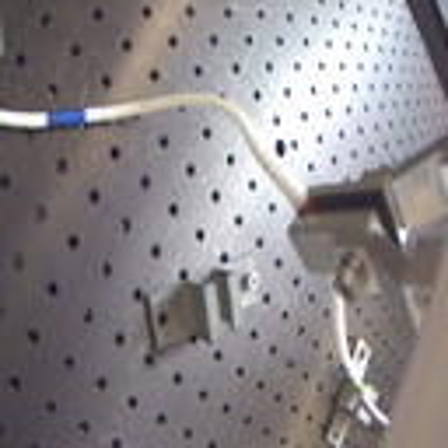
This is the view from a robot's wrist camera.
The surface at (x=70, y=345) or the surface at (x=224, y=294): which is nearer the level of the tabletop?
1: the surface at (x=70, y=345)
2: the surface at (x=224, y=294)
1
